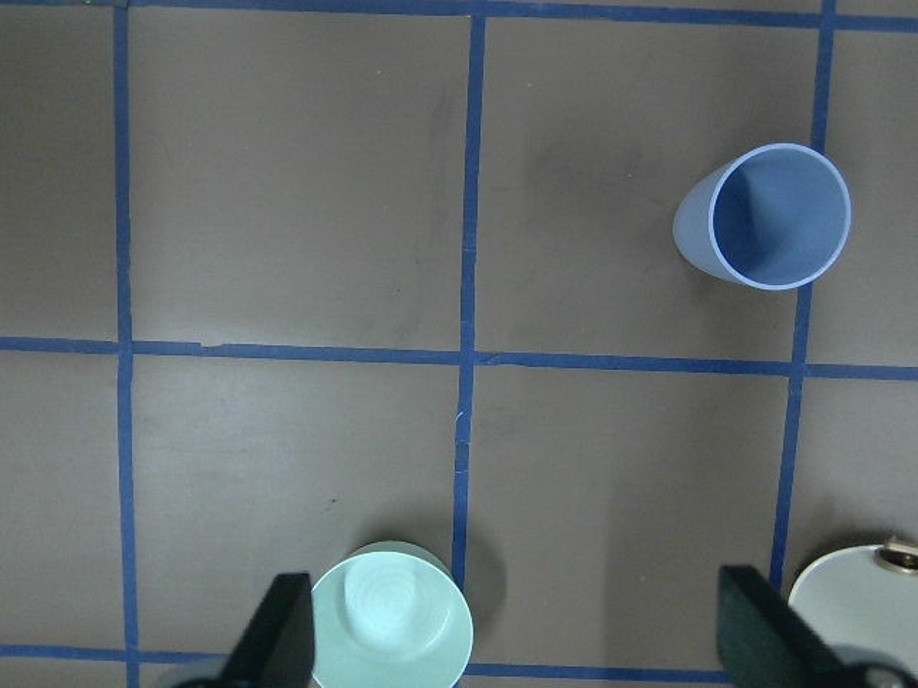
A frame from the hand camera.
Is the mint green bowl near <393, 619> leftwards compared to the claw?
Yes

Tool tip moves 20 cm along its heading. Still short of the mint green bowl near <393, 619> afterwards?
Yes

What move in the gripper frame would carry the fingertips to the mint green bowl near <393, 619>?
6.4 cm left; 18.5 cm down; 32.0 cm forward

